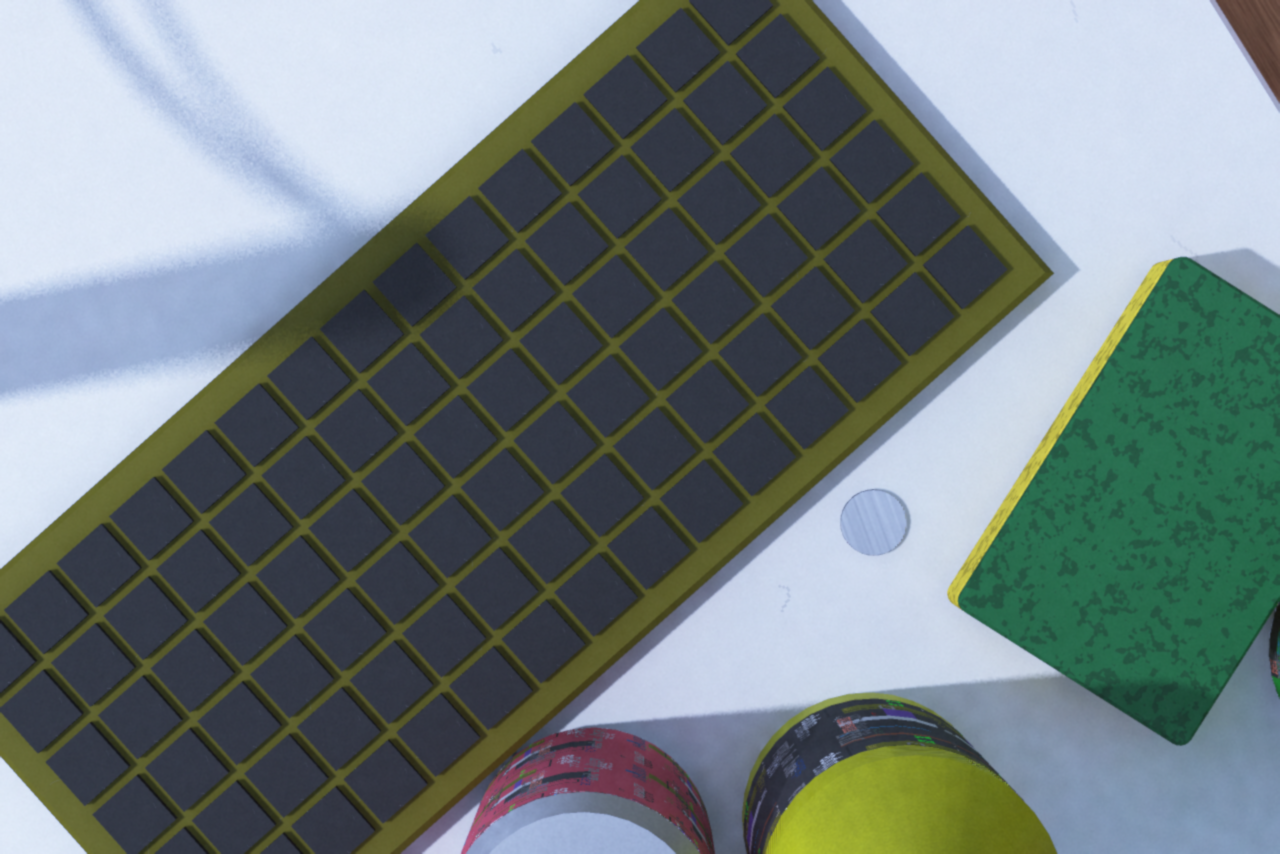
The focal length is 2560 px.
What's the depth to the sponge seen at (x=1148, y=508)?
Answer: Estimated at 68 cm.
What's the depth to the coin seen at (x=873, y=522)?
Answer: Estimated at 70 cm.
What's the depth to the keyboard seen at (x=498, y=443)?
Answer: Estimated at 69 cm.
What's the depth to pixel (x=671, y=4)?
Answer: Estimated at 69 cm.
What's the depth to pixel (x=847, y=696)?
Answer: Estimated at 70 cm.
What's the depth to pixel (x=32, y=647)?
Answer: Estimated at 69 cm.
